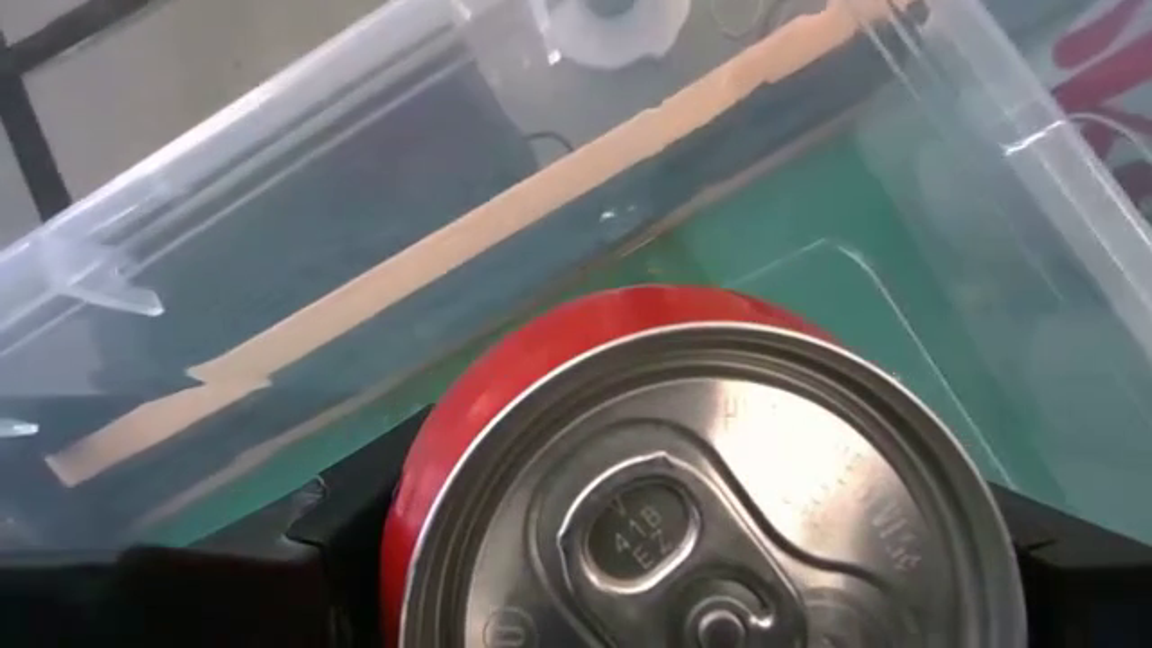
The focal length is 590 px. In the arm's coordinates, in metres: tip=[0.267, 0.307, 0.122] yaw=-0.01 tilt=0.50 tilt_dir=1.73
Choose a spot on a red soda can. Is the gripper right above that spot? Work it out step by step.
Red soda can: pixel (693, 486)
Where the gripper would land: (634, 431)
Error right in the image ≈ 0.007 m
Error up in the image ≈ -0.005 m
Image right, in the arm's axes = (cos(yaw), sin(yaw)) = (cos(-0.01), sin(-0.01)) = (1.000, -0.010)
Image up, in the arm's axes = (-sin(yaw), cos(yaw)) = (0.010, 1.000)
Move = error right · image right + error up · image up = 0.007 · (1.000, -0.010) + (-0.005) · (0.010, 1.000) = (0.007, -0.005) m
New position = tip + move = (0.267, 0.307) + (0.007, -0.005) = (0.274, 0.302) m
Length of the move = √(0.007² + (-0.005)²) = 0.009 m
Lined up (within 0.02 m)? 0.009 < 0.02, so yes
